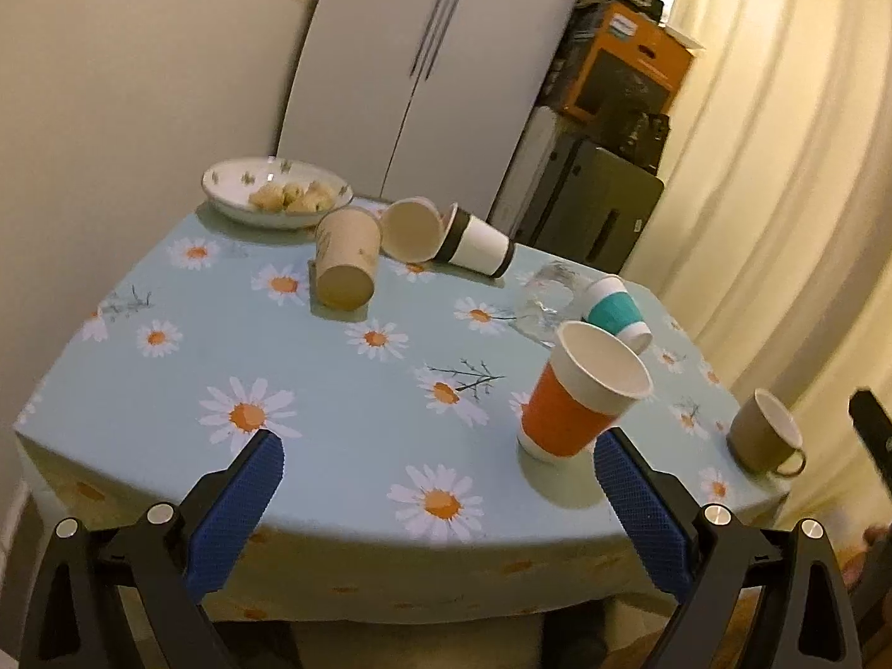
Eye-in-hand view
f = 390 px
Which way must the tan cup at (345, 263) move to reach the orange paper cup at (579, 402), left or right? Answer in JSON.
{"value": "right"}
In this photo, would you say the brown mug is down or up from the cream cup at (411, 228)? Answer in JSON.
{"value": "down"}
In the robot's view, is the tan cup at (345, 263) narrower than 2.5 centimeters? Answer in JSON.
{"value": false}
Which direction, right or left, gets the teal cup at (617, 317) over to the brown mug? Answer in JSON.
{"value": "right"}
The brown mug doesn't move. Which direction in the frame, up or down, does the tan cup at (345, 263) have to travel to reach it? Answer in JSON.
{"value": "down"}
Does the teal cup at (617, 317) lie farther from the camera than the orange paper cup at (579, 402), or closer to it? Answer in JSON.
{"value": "farther"}
